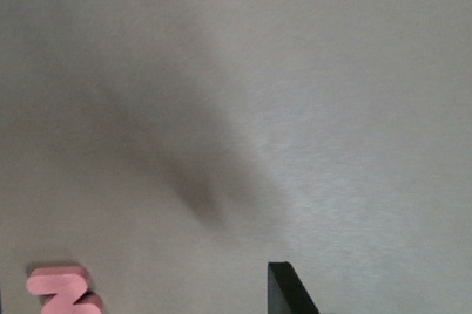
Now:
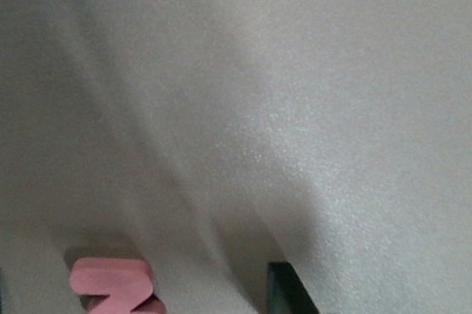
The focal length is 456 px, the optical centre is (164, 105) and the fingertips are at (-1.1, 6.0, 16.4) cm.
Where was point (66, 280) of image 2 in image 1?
[25, 285]
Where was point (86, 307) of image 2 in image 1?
[44, 305]
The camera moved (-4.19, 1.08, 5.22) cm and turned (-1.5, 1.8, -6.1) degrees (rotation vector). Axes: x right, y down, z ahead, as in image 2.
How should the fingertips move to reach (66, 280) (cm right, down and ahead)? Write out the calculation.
Match in image 1: (25, 285)
Lens distortion: small
With the camera's turn undone = (25, 285) rotated by (1.5, -1.8, 6.1) degrees = (-7, 257)
Parallax in x = -7 - 66 = -73 px
Pixels from centre = -7 - 164 = -171 px
Depth = (focal length * move right - pixels from centre * move ahead) / parallax = (456 * (-4.19) - (-171) * 5.22) / (-73) = (-1910.64 - (-892.62)) / (-73) = -1018.02 / (-73) = 13.9 cm
Right of the camera = (x - centre x) * depth / focal length = (66 - 164) * 13.9 / 456 = -3.0 cm
Down from the camera = (y - centre y) * depth / focal length = (280 - 105) * 13.9 / 456 = 5.3 cm
From the fingertips = (right, down, depth) - fingertips = (-3.0, 5.3, 13.9) - (-1.1, 6.0, 16.4) = (-1.9, -0.7, -2.5) cm
Between the fingers? yes
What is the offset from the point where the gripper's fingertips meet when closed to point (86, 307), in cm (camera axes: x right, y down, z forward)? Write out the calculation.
Match in image 1: (44, 305)
Lens distortion: small
With the camera's turn undone = (44, 305) rotated by (1.5, -1.8, 6.1) degrees = (10, 278)
Parallax in x = 10 - 86 = -76 px
Pixels from centre = 10 - 164 = -154 px
Depth = (focal length * move right - pixels from centre * move ahead) / parallax = (456 * (-4.19) - (-154) * 5.22) / (-76) = (-1910.64 - (-803.88)) / (-76) = -1106.76 / (-76) = 14.6 cm
Right of the camera = (x - centre x) * depth / focal length = (86 - 164) * 14.6 / 456 = -2.5 cm
Down from the camera = (y - centre y) * depth / focal length = (307 - 105) * 14.6 / 456 = 6.5 cm
From the fingertips = (right, down, depth) - fingertips = (-2.5, 6.5, 14.6) - (-1.1, 6.0, 16.4) = (-1.4, 0.5, -1.8) cm
Between the fingers? yes
